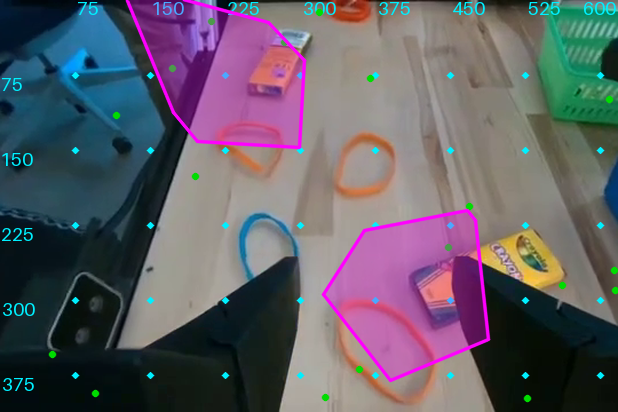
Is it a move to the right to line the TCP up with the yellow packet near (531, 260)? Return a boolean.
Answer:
True
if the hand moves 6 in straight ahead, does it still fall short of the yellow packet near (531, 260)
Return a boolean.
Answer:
False
